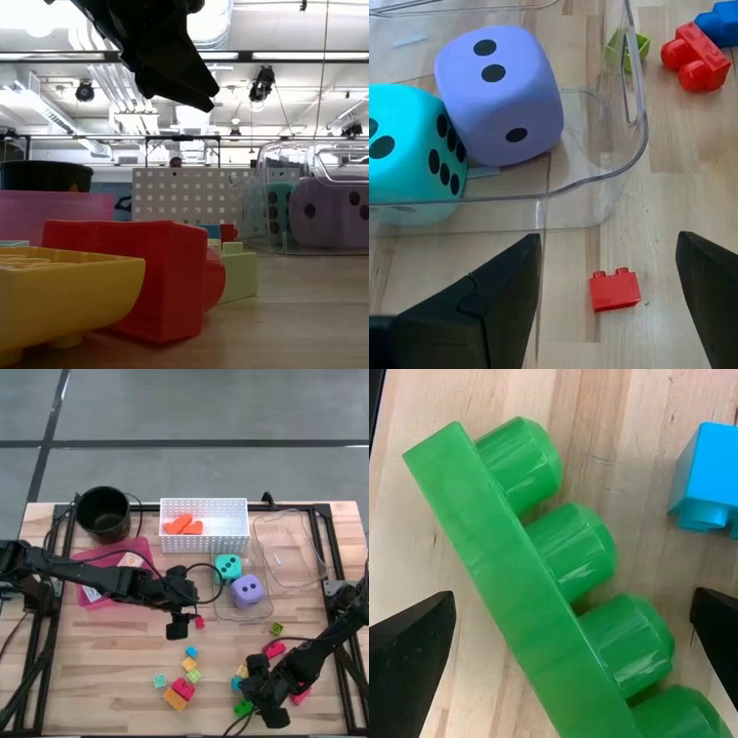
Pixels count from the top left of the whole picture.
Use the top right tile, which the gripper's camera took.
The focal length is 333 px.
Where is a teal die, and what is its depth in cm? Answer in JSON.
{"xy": [378, 154], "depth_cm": 20.6}
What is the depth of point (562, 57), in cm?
35.1
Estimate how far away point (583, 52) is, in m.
0.35
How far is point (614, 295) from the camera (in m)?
0.21
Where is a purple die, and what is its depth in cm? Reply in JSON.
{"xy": [498, 94], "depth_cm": 22.4}
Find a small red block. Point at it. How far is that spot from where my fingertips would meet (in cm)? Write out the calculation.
Where the fingertips would meet: pixel (611, 245), depth ≈ 11.0 cm
Small red block: pixel (614, 290), depth ≈ 21.7 cm
Ahead = object depth - fingertip depth = 21.7 - 11.0 = 10.7 cm
Right of the fingertips ≈ 1.2 cm
Down from the fingertips ≈ 4.8 cm
Total distance = √(ahead² + right² + down²) = √(10.7² + 1.2² + 4.8²) = 11.8 cm
